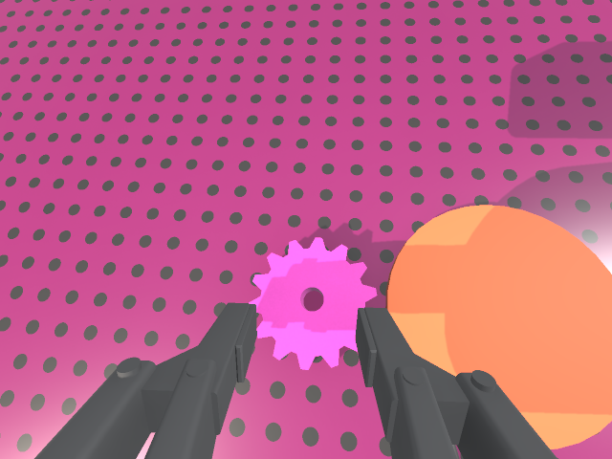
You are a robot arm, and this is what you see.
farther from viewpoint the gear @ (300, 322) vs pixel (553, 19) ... pixel (553, 19)
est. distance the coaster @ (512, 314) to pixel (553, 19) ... 16 cm
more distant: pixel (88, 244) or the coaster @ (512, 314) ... pixel (88, 244)
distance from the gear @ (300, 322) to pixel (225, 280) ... 4 cm
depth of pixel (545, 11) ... 15 cm
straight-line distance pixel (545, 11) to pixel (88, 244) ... 27 cm
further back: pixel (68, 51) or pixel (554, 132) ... pixel (68, 51)
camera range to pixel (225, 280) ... 12 cm
